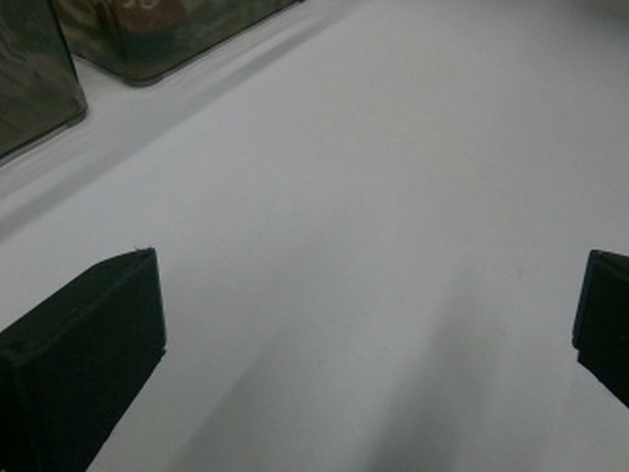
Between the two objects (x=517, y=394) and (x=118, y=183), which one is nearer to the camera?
(x=517, y=394)

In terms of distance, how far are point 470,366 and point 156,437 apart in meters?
0.09

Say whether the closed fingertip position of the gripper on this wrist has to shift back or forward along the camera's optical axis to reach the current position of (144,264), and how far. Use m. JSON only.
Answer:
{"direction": "back", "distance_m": 0.033}

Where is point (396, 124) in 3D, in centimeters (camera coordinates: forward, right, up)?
(20.8, 4.0, 5.5)

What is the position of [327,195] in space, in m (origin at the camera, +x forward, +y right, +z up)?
(0.174, 0.005, 0.016)

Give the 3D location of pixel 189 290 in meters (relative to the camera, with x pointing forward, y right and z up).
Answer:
(0.142, -0.041, -0.018)

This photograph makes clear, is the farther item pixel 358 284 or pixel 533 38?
pixel 533 38

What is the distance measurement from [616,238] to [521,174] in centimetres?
4.7

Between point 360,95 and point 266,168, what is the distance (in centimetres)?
7.5

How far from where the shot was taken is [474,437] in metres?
0.12

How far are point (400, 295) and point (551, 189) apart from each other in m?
0.10

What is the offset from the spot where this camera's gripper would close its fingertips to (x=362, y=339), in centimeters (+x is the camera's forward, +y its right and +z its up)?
(2.3, 0.2, -2.6)

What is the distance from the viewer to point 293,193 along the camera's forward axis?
173mm

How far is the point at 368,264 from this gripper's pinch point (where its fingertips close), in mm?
42

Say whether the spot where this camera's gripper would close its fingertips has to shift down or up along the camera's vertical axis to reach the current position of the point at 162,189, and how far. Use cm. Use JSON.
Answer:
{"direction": "up", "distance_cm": 2.5}

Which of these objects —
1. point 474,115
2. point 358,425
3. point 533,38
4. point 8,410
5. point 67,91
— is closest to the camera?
point 8,410

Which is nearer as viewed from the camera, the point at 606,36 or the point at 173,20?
the point at 173,20

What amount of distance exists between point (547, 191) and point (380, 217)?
0.268 feet

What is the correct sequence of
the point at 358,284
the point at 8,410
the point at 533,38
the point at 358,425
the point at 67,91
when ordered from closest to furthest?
the point at 8,410 < the point at 358,425 < the point at 358,284 < the point at 67,91 < the point at 533,38

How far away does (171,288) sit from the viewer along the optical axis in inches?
5.58

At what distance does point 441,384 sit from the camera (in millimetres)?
129

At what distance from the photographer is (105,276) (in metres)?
0.08

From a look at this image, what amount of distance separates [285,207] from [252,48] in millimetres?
120

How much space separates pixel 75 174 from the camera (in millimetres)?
169

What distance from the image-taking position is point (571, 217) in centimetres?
17.9

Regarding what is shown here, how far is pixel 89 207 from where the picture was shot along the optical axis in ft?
0.52

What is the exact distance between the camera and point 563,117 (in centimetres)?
22.7
